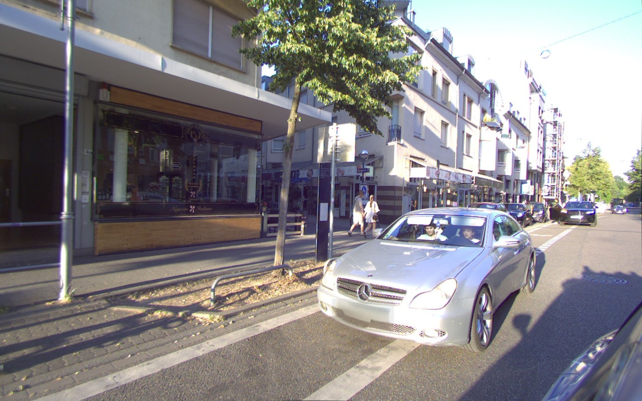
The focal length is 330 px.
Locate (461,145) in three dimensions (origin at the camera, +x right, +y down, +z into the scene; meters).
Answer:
(10.63, -3.62, 24.42)

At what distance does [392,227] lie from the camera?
16.8 ft

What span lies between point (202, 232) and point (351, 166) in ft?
35.8

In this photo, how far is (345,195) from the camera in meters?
20.8

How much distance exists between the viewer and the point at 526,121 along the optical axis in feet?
142

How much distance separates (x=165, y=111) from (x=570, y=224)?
24980 millimetres

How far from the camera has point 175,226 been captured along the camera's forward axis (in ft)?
27.8

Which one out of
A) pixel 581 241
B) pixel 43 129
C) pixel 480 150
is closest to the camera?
pixel 43 129

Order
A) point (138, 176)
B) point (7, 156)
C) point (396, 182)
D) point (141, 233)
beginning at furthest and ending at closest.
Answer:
1. point (138, 176)
2. point (396, 182)
3. point (7, 156)
4. point (141, 233)

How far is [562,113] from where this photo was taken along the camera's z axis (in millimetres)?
58318

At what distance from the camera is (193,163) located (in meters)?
17.8

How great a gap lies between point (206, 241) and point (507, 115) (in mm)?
35661

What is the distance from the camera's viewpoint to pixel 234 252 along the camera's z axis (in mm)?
8191

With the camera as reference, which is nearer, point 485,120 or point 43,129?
point 43,129

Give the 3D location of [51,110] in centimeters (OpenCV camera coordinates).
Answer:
(-664, -208, 833)

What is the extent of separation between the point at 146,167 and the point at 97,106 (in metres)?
10.3

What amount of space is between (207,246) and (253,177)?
2671 millimetres

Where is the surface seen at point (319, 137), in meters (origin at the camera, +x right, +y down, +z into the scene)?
(0.07, -1.24, 7.24)

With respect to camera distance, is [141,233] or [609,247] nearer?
[141,233]

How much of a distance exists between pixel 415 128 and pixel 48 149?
1639 centimetres

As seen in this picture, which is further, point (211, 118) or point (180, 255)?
point (211, 118)

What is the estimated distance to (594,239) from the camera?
13.0 meters

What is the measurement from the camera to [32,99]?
23.9 feet
